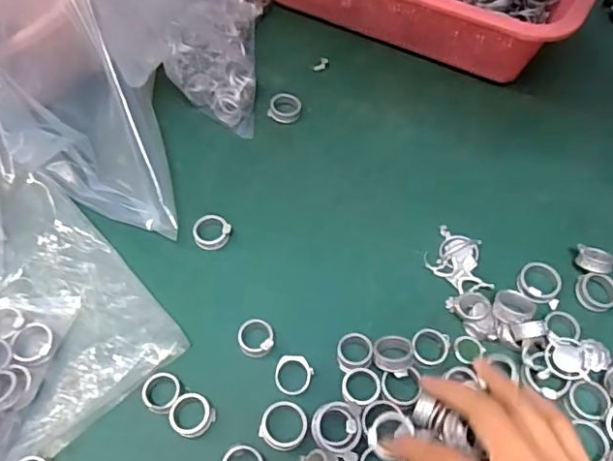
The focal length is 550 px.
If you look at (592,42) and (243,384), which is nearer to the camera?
(243,384)

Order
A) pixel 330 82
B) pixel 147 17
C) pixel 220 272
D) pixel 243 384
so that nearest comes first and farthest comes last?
pixel 243 384 < pixel 220 272 < pixel 147 17 < pixel 330 82

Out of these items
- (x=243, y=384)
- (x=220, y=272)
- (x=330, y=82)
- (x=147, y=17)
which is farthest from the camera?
(x=330, y=82)

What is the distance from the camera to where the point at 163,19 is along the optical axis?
446 mm

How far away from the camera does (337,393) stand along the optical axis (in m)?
0.33

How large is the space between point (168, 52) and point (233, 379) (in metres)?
0.27

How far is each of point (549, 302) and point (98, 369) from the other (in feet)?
0.96

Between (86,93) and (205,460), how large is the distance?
0.28 meters

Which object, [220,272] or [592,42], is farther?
[592,42]

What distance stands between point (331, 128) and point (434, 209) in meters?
0.11

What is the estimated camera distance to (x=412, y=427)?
306 mm

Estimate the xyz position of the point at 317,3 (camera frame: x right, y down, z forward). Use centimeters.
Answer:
(1.0, -20.5, 49.8)

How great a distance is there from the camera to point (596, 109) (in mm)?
455

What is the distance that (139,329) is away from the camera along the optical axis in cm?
34.8

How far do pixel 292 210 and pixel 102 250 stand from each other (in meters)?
0.14

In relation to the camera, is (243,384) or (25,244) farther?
(25,244)

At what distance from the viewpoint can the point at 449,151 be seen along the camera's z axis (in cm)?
43.0

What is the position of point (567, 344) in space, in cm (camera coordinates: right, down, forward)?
(16.2, 7.1, 34.0)

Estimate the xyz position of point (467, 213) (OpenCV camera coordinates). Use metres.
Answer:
(0.119, -0.013, 0.405)

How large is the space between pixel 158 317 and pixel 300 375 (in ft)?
0.33

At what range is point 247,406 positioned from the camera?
32.8cm

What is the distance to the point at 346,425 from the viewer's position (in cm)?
31.4

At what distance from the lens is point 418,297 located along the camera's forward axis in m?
0.37
